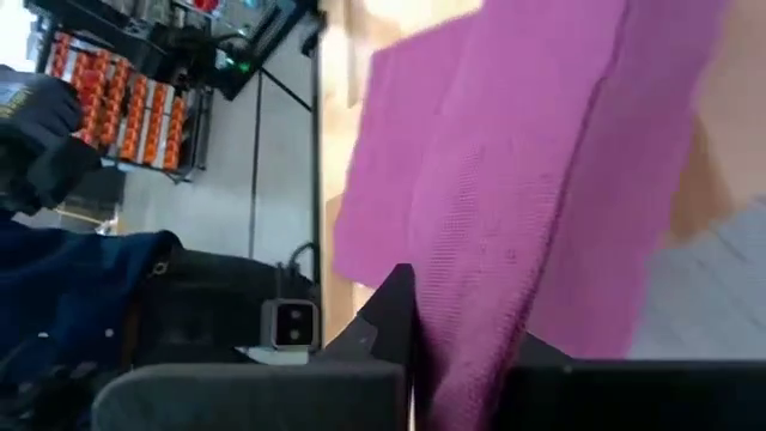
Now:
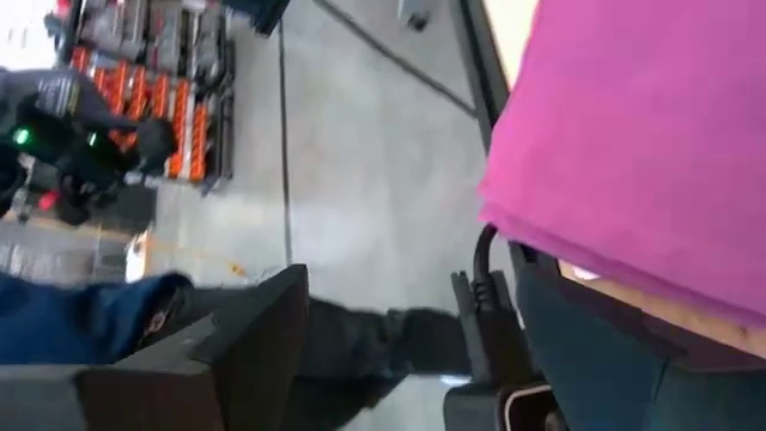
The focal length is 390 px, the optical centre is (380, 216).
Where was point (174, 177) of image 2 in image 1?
[147, 164]
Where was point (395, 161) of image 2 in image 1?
hidden
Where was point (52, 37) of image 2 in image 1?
[35, 17]
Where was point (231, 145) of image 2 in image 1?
[206, 140]
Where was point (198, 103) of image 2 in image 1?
[176, 96]
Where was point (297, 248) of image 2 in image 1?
[258, 243]
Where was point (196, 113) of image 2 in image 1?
[175, 105]
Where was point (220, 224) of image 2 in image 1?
[189, 213]
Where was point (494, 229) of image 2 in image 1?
[308, 247]
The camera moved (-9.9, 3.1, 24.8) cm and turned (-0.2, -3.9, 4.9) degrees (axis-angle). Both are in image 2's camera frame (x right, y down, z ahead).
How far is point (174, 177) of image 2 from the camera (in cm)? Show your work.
In image 1: (147, 164)
Lens distortion: small
Without the rotation = (147, 164) rotated by (0.2, 3.9, -4.9) degrees = (178, 183)
Disparity in y = 183 - 177 = 6 px, too small to triangulate
Depth: about 312.4 cm
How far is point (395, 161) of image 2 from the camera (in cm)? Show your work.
In image 1: hidden, so can't triangulate
Depth: about 157.9 cm
